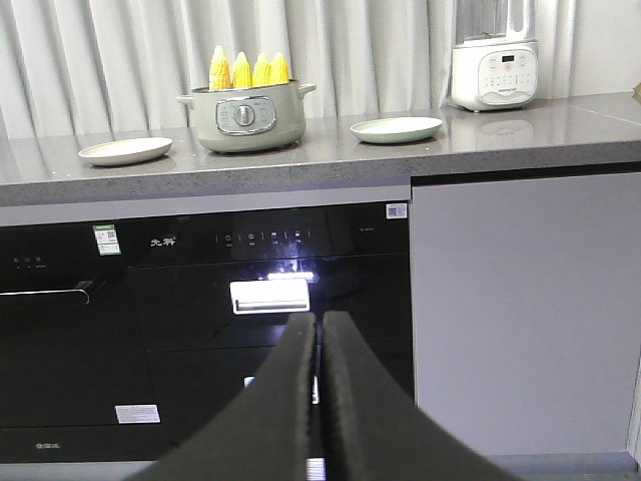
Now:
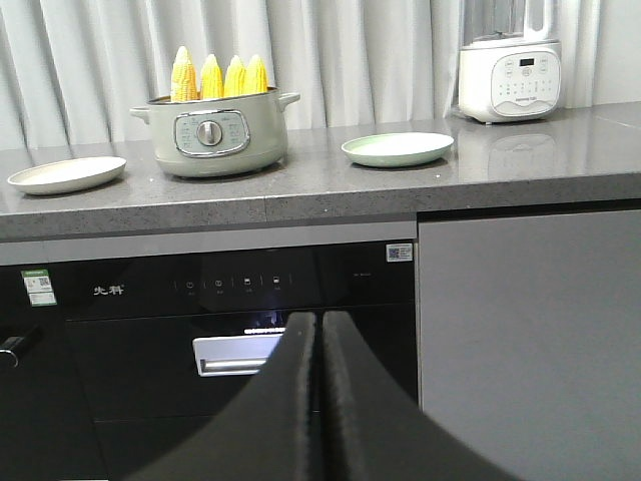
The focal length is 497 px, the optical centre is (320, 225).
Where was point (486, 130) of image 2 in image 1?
[474, 117]
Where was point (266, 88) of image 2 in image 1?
[288, 80]
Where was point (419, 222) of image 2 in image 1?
[412, 186]
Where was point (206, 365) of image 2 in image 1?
[240, 305]
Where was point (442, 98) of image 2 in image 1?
[437, 91]
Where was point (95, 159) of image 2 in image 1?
[146, 139]
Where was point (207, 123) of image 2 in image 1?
[243, 107]
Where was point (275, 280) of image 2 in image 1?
[297, 233]
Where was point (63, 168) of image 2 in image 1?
[122, 146]
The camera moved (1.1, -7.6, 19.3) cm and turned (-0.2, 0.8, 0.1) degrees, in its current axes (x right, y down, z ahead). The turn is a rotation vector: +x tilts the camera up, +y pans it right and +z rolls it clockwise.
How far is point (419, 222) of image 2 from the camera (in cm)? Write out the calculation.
In image 1: (412, 186)
Lens distortion: small
Without the rotation = (412, 186) rotated by (0.2, -0.8, -0.1) degrees = (405, 184)
Disparity in y = 184 - 222 = -38 px
Pixels from centre = 184 - 225 = -41 px
Depth = (focal length · move down - pixels from centre · move ahead) / disparity = (497 · (-7.6) - (-41) · 19.3) / (-38) = (-3777.2 - (-791.3)) / (-38) = -2985.9 / (-38) = 78.6 cm
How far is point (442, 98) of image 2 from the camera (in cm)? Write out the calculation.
In image 1: (437, 91)
Lens distortion: small
Without the rotation = (437, 91) rotated by (0.2, -0.8, -0.1) degrees = (430, 89)
Disparity in x = 430 - 442 = -12 px
Pixels from centre = 430 - 320 = 110 px
Depth = (focal length · move right - pixels from centre · move ahead) / disparity = (497 · 1.1 - 110 · 19.3) / (-12) = (546.7 - 2123) / (-12) = -1576.3 / (-12) = 131.4 cm
